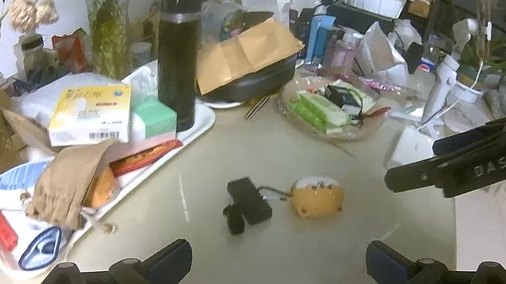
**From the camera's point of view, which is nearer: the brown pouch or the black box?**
The brown pouch.

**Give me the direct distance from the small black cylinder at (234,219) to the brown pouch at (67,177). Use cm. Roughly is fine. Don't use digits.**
Twenty centimetres.

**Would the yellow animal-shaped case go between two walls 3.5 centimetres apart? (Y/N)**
N.

